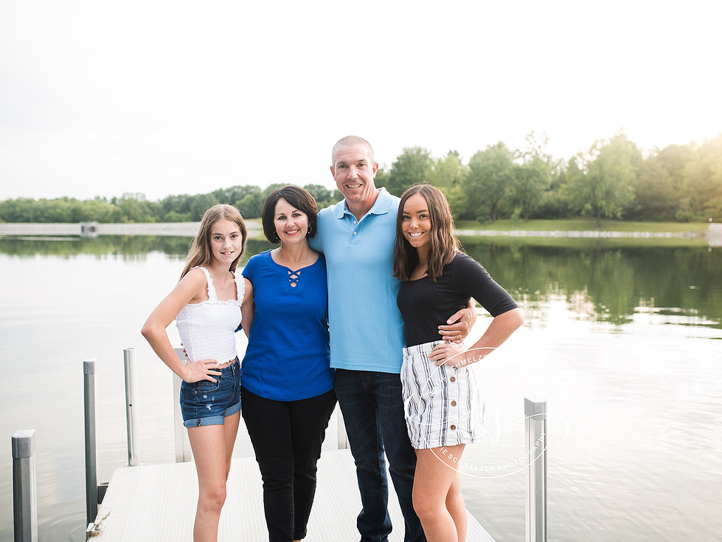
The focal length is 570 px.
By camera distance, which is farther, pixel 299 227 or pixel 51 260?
pixel 51 260

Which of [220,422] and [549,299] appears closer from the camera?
[220,422]

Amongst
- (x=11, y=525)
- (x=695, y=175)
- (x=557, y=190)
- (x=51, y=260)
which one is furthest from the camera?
(x=557, y=190)

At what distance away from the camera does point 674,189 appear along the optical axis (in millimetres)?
63173

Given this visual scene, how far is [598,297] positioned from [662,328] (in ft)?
13.9

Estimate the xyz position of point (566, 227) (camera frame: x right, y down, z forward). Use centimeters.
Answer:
(2148, -460, 5931)

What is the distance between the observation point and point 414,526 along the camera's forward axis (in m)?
2.76

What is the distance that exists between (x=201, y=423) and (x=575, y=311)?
40.4 feet

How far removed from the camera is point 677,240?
157 feet

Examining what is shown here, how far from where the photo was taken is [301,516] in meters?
2.95

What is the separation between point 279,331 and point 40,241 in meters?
59.3

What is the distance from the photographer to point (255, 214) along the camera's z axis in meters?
74.6

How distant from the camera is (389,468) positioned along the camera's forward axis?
276 centimetres

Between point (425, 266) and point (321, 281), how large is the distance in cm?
59

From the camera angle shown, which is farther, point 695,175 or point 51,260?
point 695,175

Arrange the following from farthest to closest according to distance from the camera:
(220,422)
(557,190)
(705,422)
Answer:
(557,190)
(705,422)
(220,422)

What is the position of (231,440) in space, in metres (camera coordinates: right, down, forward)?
(-0.62, 0.81, 2.75)

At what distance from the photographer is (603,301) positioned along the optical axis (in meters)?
15.1

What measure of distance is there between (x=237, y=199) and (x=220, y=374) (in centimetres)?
7901

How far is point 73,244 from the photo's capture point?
48.9 meters

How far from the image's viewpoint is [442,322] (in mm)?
2472

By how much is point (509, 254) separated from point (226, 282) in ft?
98.0

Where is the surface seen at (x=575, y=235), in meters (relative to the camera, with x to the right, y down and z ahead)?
(21.65, -3.61, 57.09)
